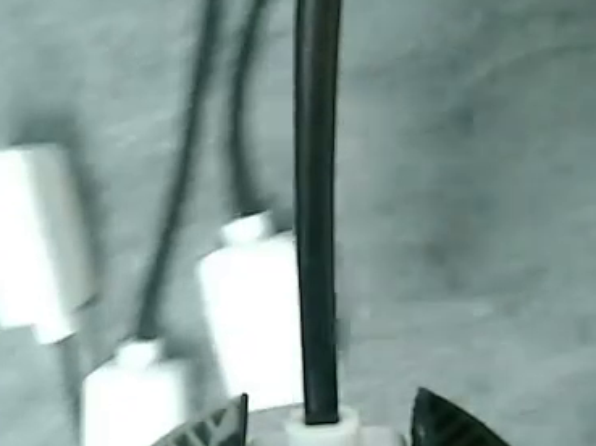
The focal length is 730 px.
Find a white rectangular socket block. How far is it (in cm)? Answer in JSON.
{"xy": [249, 277], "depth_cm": 20.9}
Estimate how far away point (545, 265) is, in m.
0.221
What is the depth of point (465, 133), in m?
0.213
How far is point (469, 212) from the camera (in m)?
0.218
